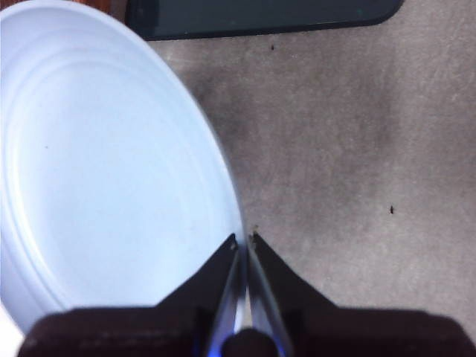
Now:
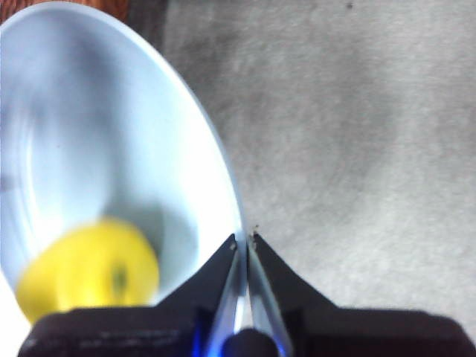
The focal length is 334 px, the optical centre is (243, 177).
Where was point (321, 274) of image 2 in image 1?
hidden
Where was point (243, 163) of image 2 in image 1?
hidden
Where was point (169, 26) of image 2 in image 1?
hidden
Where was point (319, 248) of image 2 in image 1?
hidden
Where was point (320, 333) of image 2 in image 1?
on the gripper
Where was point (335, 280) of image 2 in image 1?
hidden
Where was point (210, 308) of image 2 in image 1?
on the gripper
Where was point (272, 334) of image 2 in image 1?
on the gripper
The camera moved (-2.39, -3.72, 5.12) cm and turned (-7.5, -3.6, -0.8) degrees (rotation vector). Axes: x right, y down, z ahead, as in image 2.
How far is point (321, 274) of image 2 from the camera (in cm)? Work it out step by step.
Match in image 1: hidden, so can't triangulate
Depth ≈ 23.6 cm
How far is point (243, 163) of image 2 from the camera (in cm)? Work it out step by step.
Match in image 1: hidden, so can't triangulate
Depth ≈ 26.2 cm
